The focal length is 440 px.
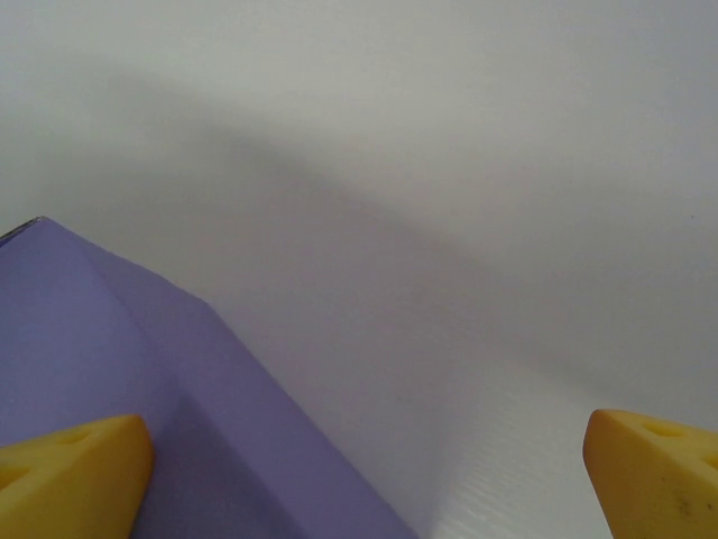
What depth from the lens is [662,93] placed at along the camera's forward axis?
0.584 ft

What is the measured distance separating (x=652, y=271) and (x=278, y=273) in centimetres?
15.3

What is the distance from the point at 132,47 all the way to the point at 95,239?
117 millimetres

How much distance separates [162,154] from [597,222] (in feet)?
0.70

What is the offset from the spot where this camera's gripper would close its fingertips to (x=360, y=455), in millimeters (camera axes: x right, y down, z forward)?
(-1, 39, 82)

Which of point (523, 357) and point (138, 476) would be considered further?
point (523, 357)

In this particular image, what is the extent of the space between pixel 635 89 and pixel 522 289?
97mm

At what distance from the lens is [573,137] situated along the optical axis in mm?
183

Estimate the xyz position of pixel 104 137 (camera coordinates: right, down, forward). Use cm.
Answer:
(-14.4, -7.4, 24.4)

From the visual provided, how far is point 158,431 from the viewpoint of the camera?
9.8 cm

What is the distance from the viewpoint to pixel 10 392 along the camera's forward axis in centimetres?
10.6

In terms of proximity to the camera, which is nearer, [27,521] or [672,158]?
[27,521]

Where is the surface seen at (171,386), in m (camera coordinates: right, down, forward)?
(-0.045, 0.028, 0.102)

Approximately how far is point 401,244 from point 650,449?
0.418 ft

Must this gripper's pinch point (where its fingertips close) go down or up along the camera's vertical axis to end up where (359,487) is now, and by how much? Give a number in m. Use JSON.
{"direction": "down", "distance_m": 0.047}

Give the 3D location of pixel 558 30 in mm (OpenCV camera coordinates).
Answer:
(88, -107, 194)

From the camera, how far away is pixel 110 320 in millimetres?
110

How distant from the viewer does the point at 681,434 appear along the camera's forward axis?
78 millimetres

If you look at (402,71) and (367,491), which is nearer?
(367,491)

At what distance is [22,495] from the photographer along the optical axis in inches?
2.45

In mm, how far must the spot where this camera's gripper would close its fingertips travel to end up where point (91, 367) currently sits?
69

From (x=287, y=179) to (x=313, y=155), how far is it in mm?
17

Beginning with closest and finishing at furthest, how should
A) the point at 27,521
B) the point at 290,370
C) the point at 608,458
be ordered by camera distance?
the point at 27,521, the point at 608,458, the point at 290,370

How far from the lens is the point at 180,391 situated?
0.334 ft

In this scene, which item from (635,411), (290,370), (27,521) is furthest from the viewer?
(290,370)

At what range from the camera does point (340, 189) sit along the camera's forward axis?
0.20 metres

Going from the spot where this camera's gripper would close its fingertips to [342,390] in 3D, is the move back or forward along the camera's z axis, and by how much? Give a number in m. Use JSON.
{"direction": "forward", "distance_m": 0.089}
